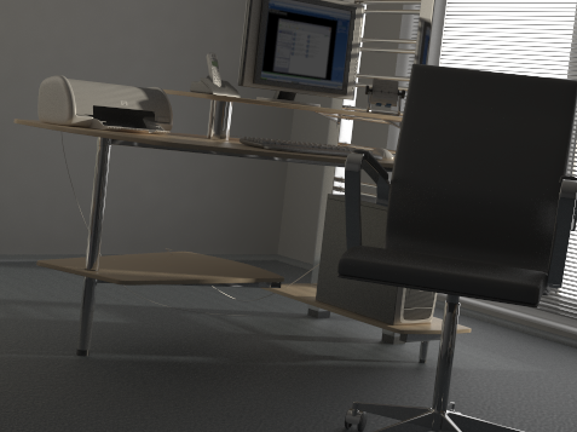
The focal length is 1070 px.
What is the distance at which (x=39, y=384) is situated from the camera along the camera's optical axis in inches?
125

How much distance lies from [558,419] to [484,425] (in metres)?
0.60

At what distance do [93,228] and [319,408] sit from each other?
37.0 inches

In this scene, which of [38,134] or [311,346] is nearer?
[311,346]

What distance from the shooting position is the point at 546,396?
11.9ft

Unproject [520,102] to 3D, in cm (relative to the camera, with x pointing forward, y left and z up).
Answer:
(300, -66, 32)

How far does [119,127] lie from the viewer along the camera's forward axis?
139 inches

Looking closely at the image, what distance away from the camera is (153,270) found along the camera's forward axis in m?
3.65

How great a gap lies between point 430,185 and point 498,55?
2.36m

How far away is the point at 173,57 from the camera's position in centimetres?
558

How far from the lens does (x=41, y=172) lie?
5235 mm

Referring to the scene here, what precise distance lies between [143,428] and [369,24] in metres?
3.29

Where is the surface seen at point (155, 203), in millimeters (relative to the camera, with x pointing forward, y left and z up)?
(5649, 690, 65)

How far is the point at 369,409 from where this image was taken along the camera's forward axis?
2.98m

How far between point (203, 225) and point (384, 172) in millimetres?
3006

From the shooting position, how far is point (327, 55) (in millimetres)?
4107

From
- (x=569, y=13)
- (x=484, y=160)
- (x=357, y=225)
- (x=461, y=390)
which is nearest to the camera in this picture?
(x=357, y=225)

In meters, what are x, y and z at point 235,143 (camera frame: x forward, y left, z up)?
(3.69, 0.18, 0.25)

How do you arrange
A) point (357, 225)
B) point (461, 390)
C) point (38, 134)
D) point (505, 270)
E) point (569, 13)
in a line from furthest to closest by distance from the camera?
point (38, 134) → point (569, 13) → point (461, 390) → point (357, 225) → point (505, 270)

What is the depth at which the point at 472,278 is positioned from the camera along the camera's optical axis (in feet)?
8.19

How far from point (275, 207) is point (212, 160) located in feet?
1.71

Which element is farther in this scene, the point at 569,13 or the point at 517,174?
the point at 569,13
